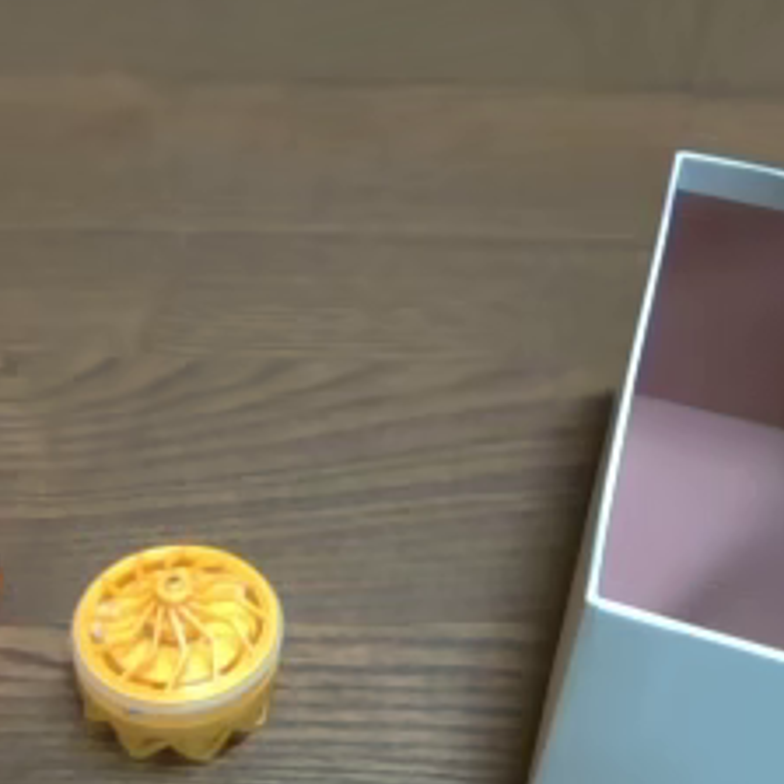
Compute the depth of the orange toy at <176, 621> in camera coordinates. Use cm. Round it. 28
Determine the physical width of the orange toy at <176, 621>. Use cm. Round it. 5
